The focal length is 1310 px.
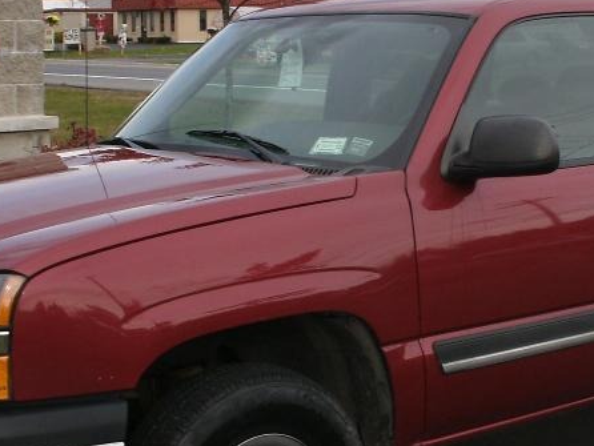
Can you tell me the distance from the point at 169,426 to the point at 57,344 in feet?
1.33

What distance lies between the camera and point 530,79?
4598mm

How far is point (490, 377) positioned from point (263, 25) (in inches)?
68.2

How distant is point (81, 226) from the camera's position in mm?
3616

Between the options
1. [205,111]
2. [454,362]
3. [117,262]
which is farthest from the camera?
[205,111]

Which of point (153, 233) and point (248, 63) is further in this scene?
point (248, 63)

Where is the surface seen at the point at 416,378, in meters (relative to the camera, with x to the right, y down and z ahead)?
(0.37, 0.49, 4.10)

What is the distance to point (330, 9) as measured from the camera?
5000mm

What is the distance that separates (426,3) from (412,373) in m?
1.46

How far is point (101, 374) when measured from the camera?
350cm

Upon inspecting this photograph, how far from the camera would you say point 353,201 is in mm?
3976

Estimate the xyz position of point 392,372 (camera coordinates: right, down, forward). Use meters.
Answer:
(0.29, 0.46, 4.06)

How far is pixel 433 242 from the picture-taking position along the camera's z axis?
4092 millimetres

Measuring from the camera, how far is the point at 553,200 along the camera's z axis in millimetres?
4384

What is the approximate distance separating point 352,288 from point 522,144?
69 cm

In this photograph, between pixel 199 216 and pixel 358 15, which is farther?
pixel 358 15

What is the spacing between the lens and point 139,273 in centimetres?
355

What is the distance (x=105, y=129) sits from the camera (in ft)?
56.5

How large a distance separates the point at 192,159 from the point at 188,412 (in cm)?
110

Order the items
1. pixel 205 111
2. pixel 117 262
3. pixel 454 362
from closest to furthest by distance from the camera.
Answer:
pixel 117 262 → pixel 454 362 → pixel 205 111

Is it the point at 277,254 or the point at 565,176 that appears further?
the point at 565,176

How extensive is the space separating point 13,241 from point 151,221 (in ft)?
1.20

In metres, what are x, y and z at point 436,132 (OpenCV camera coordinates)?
(0.45, -0.29, 4.22)
